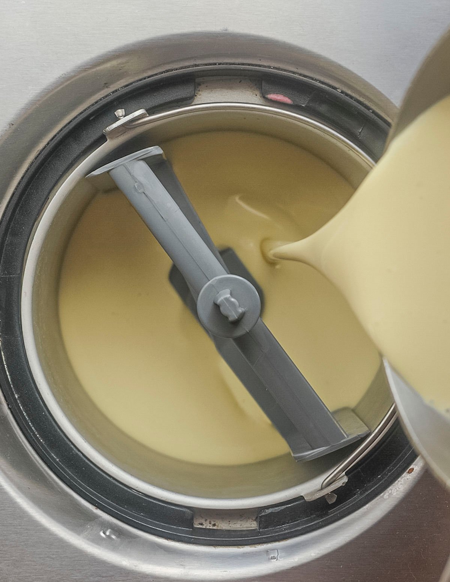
What is the depth value of the point at (246, 448)? Measure in m. 0.33 m.
What is the depth value of the point at (23, 445)? Measure in m. 0.29 m.
What is the depth value of the plastic mixing paddle near (231, 311)? Measure in m. 0.27 m.
What is the depth value of the point at (8, 34)? Measure in m. 0.27 m.
